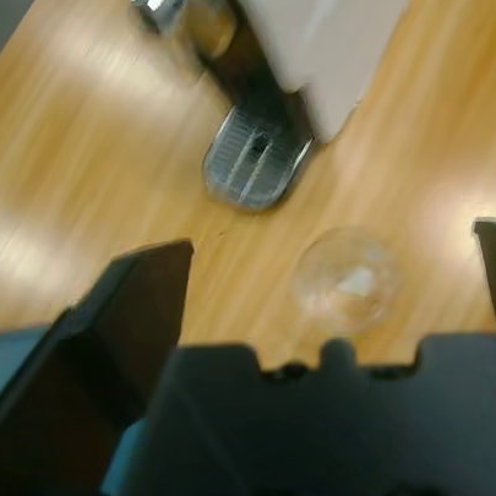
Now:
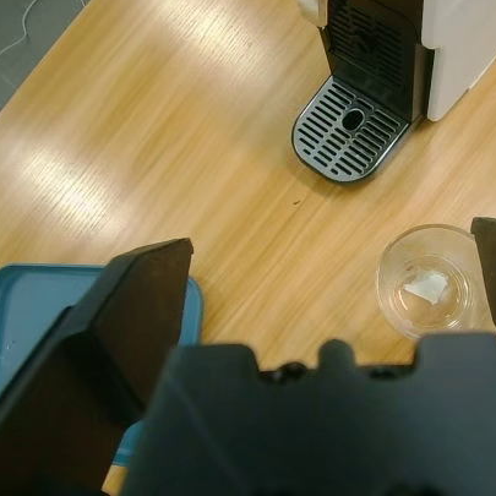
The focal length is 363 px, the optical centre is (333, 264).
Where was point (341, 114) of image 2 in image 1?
[247, 143]
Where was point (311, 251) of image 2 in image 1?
[244, 272]
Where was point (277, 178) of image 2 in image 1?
[200, 210]
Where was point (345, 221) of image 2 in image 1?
[271, 239]
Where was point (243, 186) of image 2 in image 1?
[170, 223]
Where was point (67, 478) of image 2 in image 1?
on the gripper
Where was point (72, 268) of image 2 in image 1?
[16, 331]
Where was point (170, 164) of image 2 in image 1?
[96, 214]
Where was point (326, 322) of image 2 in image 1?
[271, 332]
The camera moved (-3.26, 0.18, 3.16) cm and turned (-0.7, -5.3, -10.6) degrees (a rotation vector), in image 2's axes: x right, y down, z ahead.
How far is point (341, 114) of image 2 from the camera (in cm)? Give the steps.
Same point in image 1: (247, 143)
Lens distortion: small
Without the rotation = (247, 143) rotated by (0.7, 5.3, 10.6) degrees = (305, 129)
Shift in x = 305 − 341 = -36 px
Pixels from centre = 305 − 333 = -28 px
Depth = (focal length × move right − pixels from centre × move ahead) / shift = (363 × (-3.26) − (-28) × 3.16) / (-36) = (-1183.38 − (-88.48)) / (-36) = -1094.9 / (-36) = 30.4 cm
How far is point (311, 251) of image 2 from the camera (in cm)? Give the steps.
Same point in image 1: (244, 272)
Lens distortion: small
Without the rotation = (244, 272) rotated by (0.7, 5.3, 10.6) degrees = (279, 254)
Shift in x = 279 − 311 = -32 px
Pixels from centre = 279 − 333 = -54 px
Depth = (focal length × move right − pixels from centre × move ahead) / shift = (363 × (-3.26) − (-54) × 3.16) / (-32) = (-1183.38 − (-170.64)) / (-32) = -1012.74 / (-32) = 31.6 cm
